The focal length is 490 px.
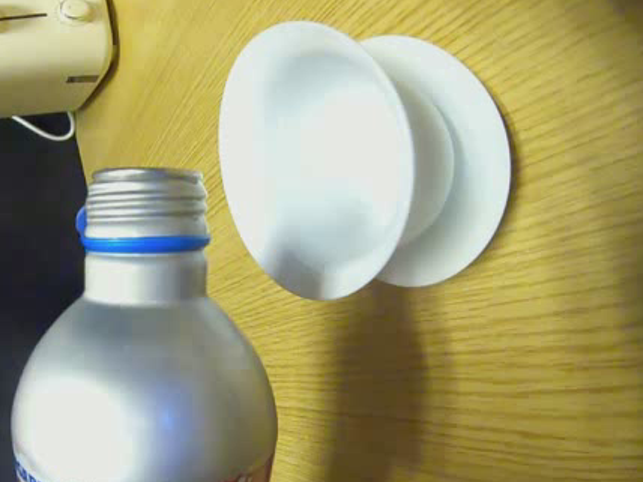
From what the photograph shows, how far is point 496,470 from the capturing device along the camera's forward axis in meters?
0.148

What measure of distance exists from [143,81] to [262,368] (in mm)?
358

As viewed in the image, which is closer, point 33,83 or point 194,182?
point 194,182

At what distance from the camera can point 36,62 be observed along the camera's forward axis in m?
0.374

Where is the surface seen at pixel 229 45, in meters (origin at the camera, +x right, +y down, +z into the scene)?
(-0.043, -0.132, 0.263)

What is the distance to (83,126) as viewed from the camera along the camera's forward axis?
1.790 feet

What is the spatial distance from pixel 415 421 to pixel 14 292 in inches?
18.91

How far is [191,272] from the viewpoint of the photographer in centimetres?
9.3

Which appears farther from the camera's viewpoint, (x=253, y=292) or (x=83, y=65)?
(x=83, y=65)

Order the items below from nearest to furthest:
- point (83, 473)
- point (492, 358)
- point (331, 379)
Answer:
1. point (83, 473)
2. point (492, 358)
3. point (331, 379)

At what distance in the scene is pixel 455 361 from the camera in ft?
0.545

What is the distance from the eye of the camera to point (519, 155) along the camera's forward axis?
140 mm

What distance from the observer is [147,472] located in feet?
0.241

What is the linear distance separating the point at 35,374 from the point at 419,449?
154 millimetres

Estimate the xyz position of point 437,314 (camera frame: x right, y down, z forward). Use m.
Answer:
(0.044, 0.028, 0.173)

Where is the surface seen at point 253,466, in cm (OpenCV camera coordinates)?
(-1.1, 5.3, 9.0)

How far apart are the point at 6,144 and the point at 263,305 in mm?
469

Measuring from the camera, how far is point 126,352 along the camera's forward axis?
0.266 ft

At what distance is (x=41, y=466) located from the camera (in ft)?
0.236

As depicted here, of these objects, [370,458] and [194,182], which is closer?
[194,182]

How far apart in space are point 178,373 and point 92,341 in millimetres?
18

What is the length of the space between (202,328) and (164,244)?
0.068 ft

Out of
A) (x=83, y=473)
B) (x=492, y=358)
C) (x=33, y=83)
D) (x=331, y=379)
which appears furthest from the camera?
(x=33, y=83)
